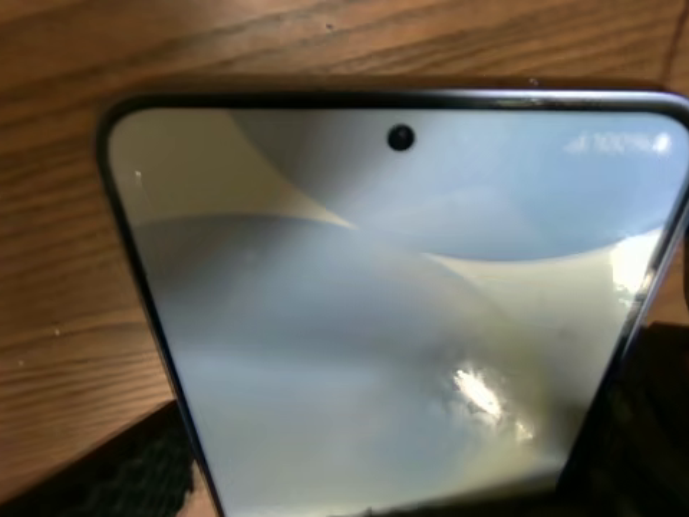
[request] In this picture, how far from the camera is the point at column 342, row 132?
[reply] About 0.061 m from the camera.
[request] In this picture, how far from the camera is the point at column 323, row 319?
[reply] About 0.075 m from the camera.
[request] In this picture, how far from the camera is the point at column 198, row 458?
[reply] About 0.091 m from the camera.
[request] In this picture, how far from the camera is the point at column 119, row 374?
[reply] About 0.213 m from the camera.
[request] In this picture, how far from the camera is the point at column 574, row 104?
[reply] About 0.059 m from the camera.
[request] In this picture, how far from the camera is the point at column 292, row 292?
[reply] About 0.073 m from the camera.
